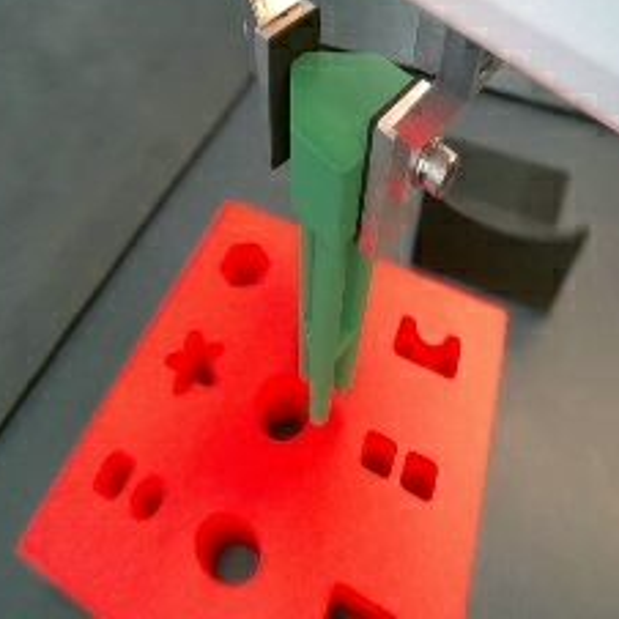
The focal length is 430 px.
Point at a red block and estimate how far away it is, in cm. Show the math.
Pixel: (204, 445)
Opposite edges: (114, 388), (474, 529)
Apparent span = sqrt((474 - 114)^2 + (529 - 388)^2) = 387 px
True span: about 22.5 cm
Distance from the camera = focal length * true span / apparent span = 430 * 22.5 / 387 = 25.0 cm
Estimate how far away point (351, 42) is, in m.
0.556
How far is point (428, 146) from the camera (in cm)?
11.2
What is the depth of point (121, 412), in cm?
27.0
